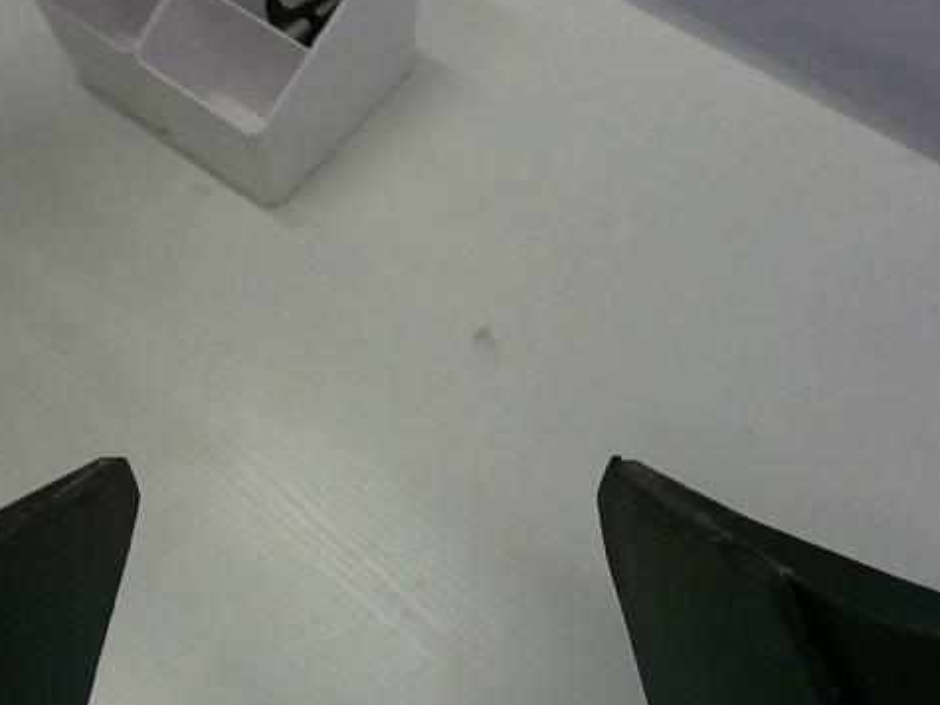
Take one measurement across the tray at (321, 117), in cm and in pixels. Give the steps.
True span ≈ 21.5 cm
Edge pixels: (64, 50), (414, 50)
Span in pixels = 414 − 64 = 350 px
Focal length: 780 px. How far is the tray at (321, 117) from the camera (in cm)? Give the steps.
Distance = focal length × true span / span in pixels = 780 × 21.5 / 350 = 47.9 cm
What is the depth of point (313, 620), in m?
0.371
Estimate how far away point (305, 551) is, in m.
0.384
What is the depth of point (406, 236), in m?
0.454
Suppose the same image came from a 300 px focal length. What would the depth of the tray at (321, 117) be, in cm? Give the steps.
Distance = focal length × true span / span in pixels = 300 × 21.5 / 350 = 18.4 cm
